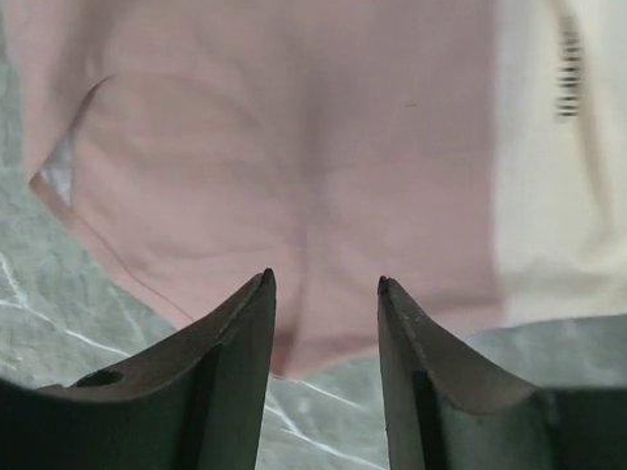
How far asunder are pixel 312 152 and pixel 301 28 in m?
0.051

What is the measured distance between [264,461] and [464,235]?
0.158 meters

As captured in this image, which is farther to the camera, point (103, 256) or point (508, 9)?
point (103, 256)

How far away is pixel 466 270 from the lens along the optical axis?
235mm

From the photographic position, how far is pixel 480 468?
45 millimetres

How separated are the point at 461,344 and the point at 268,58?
0.522ft

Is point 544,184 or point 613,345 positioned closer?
point 544,184

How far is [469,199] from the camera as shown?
225 mm

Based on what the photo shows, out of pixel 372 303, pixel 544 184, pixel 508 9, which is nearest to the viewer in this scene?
pixel 508 9

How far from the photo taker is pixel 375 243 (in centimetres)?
23.3

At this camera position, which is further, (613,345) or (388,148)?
(613,345)

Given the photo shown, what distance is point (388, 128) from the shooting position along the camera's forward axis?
21.8 cm

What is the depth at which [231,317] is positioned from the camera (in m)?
0.108

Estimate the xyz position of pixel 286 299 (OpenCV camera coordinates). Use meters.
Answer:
(-0.012, 0.031, 0.245)

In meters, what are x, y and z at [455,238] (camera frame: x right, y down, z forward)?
(0.065, 0.001, 0.231)

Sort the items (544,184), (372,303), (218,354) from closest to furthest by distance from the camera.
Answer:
(218,354) → (544,184) → (372,303)

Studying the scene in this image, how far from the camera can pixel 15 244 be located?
24.6cm

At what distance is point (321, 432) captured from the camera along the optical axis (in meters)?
0.266

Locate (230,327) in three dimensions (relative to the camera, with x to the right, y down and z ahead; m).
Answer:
(-0.016, 0.018, 0.103)

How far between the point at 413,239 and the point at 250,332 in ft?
0.440

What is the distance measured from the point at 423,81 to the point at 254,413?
152 millimetres

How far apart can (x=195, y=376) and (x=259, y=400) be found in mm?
50

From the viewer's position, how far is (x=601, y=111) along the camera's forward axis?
0.209 metres
